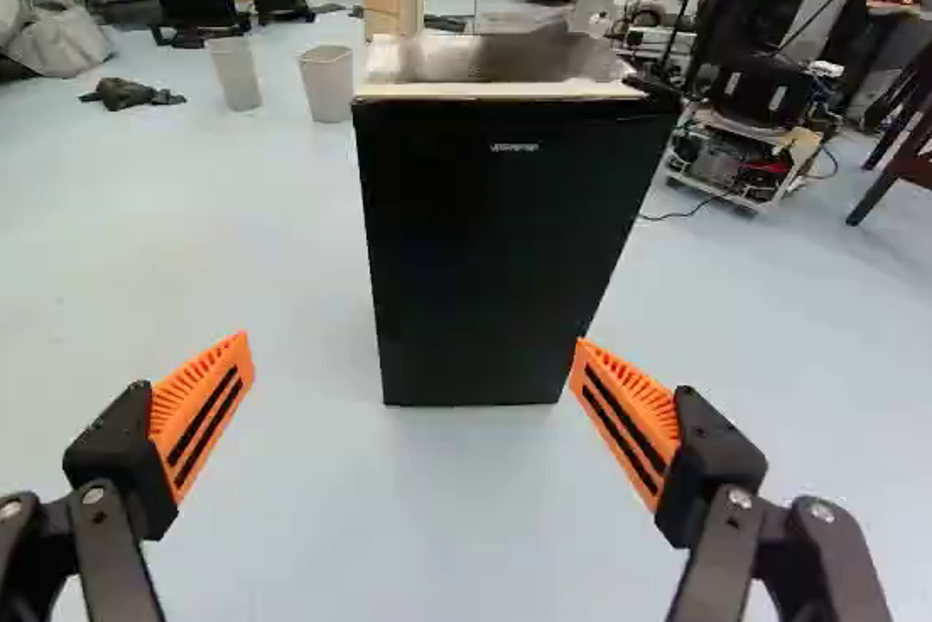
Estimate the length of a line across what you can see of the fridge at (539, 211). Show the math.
Physical span ~ 46.3 cm
Edges: (365, 229), (642, 201)
Span in the image = sqrt((642 - 365)**2 + (229 - 201)**2) = 278 px
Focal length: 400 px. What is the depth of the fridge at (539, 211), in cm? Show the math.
Distance from the camera = focal length * physical span / span in the image = 400 * 46.3 / 278 = 66.6 cm
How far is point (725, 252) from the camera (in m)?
1.547
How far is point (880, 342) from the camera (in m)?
1.232
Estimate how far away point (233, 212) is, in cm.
174.0
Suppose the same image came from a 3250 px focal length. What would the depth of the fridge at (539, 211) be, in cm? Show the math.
Distance from the camera = focal length * physical span / span in the image = 3250 * 46.3 / 278 = 541.3 cm
